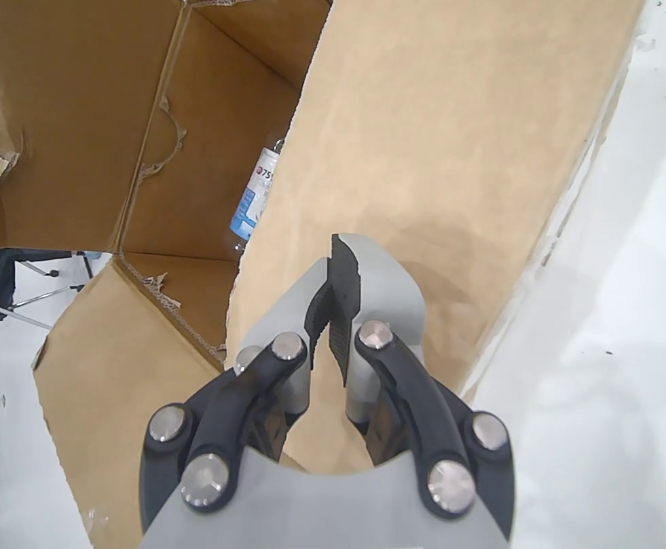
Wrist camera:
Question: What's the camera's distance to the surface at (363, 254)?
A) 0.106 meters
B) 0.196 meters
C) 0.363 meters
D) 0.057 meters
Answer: A

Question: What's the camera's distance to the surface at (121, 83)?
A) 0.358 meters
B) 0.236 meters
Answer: B

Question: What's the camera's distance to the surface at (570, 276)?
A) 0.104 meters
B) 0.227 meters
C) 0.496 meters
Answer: B

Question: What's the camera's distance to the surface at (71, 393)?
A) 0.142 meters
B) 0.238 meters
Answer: B

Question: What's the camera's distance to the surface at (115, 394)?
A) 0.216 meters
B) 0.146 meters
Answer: A

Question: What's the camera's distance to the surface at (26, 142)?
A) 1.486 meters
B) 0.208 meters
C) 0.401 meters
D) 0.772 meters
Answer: B

